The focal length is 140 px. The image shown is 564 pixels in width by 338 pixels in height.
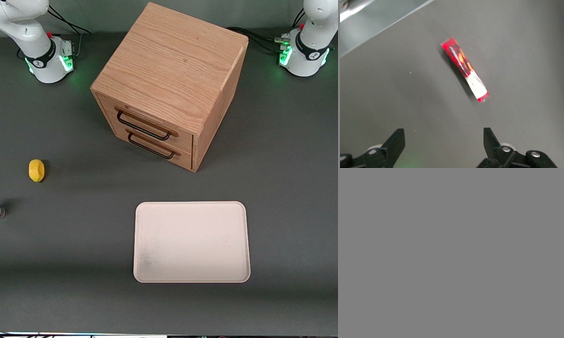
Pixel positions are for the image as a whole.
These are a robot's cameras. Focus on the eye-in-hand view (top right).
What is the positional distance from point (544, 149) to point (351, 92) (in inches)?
32.03

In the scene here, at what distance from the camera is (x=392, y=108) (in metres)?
0.549

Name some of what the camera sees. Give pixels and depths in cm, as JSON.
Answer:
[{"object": "red cookie box", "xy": [465, 69], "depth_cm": 39.5}]

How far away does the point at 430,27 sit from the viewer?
48.1 centimetres

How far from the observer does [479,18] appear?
46.8 centimetres

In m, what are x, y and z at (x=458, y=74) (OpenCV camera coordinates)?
(0.019, -0.042, 0.509)

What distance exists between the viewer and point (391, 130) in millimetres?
569

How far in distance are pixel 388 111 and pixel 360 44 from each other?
0.913ft

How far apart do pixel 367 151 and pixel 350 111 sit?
587 millimetres

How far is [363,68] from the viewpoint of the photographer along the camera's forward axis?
1.713ft

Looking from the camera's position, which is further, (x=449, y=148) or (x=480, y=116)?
(x=449, y=148)

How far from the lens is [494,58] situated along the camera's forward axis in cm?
49.2

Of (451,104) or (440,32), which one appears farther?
(451,104)

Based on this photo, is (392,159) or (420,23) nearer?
(392,159)

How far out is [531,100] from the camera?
0.516 m

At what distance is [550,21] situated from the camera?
0.460 metres

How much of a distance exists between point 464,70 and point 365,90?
0.415 m

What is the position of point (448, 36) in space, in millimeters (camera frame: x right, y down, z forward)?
(-16, -177, 484)
